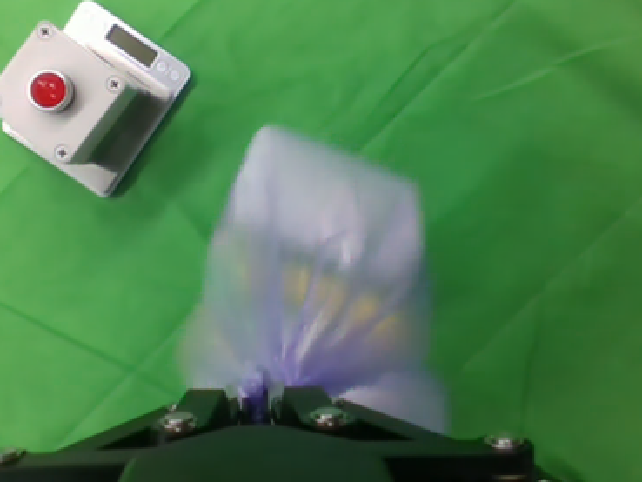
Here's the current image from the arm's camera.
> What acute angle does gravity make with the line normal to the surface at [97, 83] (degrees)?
3 degrees
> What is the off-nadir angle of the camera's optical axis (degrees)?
6 degrees
